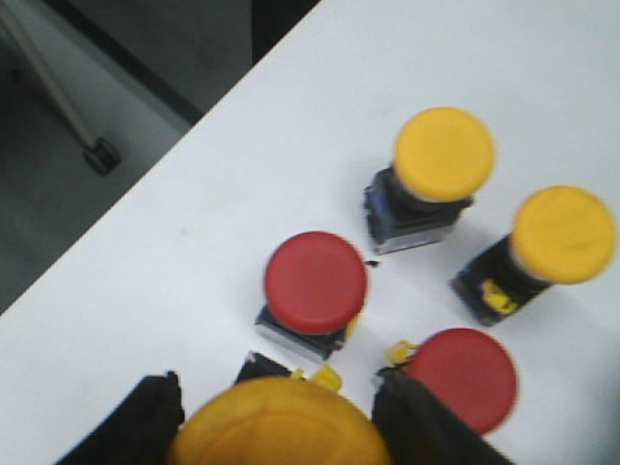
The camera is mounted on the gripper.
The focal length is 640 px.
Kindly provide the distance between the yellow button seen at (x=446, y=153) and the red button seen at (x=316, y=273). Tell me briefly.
Roughly 6.8 centimeters in a straight line.
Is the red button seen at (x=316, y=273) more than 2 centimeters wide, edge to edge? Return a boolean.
true
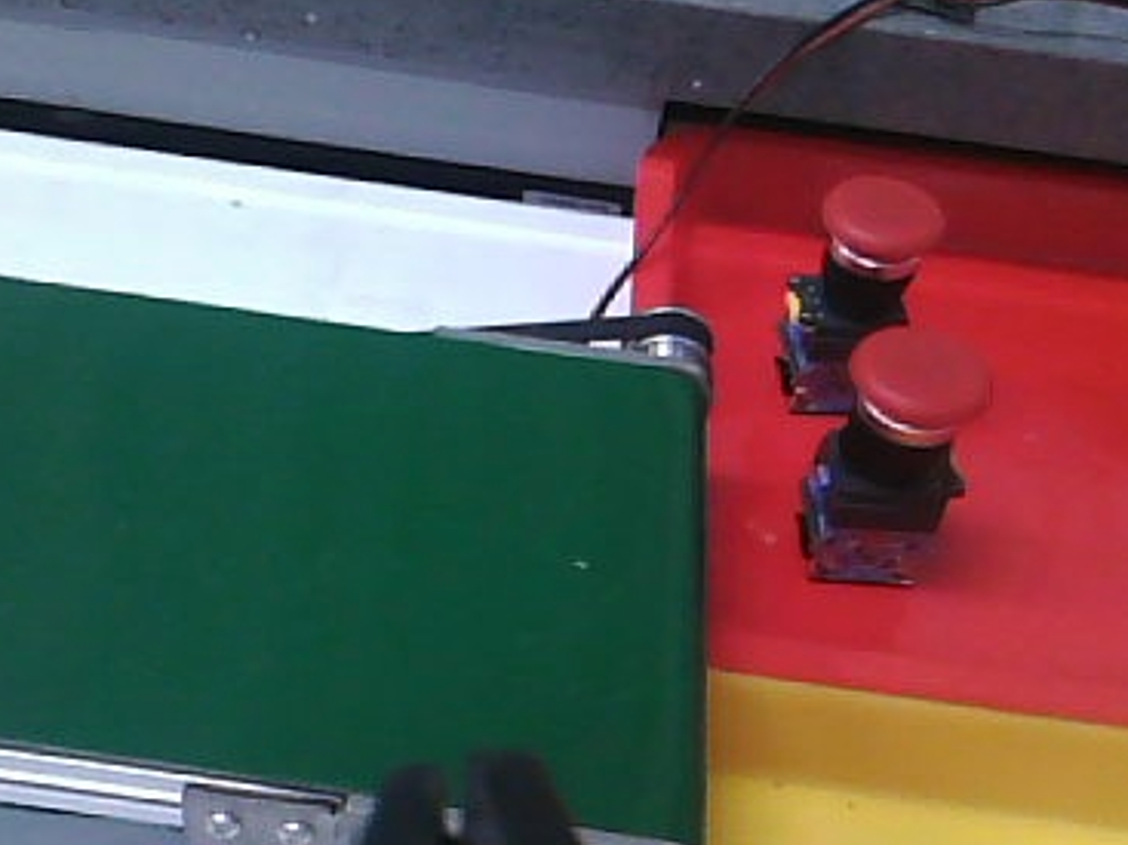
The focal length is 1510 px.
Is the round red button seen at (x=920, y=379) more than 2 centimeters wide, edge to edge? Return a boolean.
true
